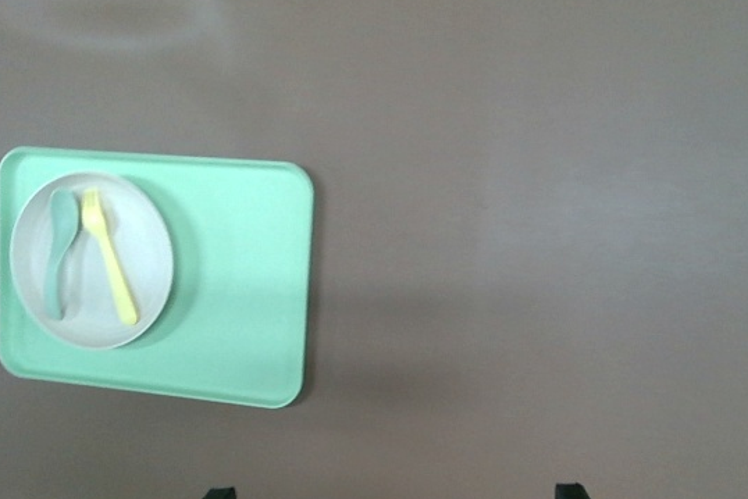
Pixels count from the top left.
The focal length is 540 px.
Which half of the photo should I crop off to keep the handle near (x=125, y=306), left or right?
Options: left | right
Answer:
right
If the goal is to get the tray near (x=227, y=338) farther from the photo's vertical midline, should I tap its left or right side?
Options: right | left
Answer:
right
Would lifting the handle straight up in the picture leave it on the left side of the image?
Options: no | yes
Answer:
yes
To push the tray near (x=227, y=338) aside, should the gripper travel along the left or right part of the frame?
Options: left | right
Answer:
left
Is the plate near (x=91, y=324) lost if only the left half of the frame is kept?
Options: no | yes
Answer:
no
